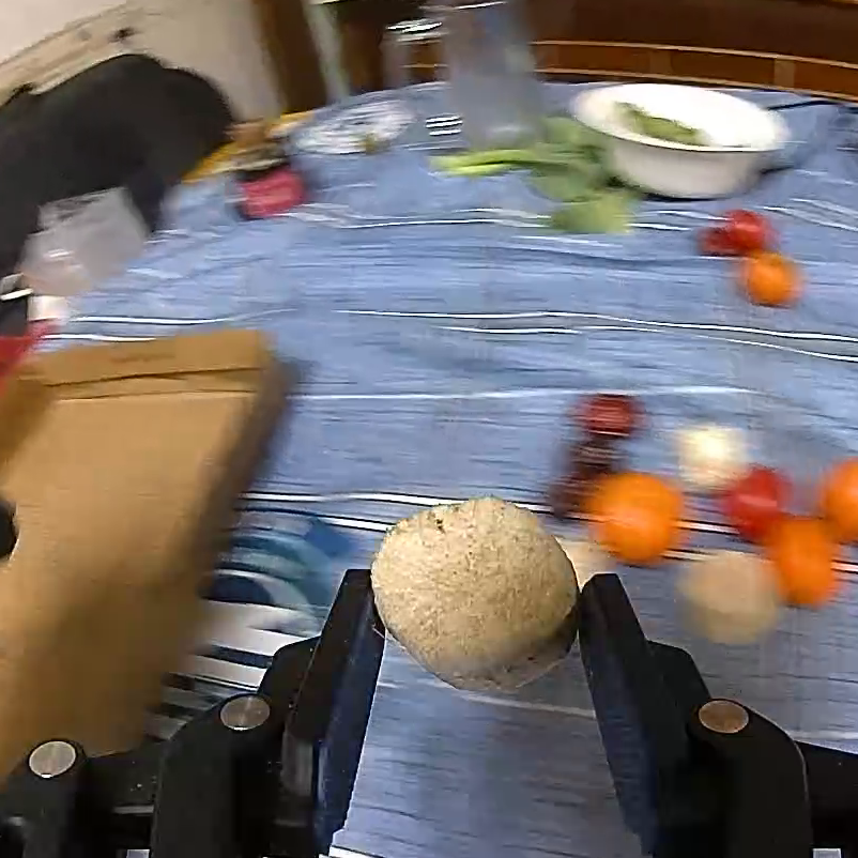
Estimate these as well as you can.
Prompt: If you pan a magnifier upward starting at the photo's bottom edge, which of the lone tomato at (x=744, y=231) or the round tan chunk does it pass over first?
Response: the round tan chunk

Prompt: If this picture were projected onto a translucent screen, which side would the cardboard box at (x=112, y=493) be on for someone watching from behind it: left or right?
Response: right

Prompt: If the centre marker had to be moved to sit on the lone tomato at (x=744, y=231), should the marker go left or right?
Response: right

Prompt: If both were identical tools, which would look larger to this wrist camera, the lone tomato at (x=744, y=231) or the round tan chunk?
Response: the round tan chunk

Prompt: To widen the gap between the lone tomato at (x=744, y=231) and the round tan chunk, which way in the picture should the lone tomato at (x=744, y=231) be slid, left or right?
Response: right

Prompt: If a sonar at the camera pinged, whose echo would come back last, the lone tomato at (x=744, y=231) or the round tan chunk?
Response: the lone tomato

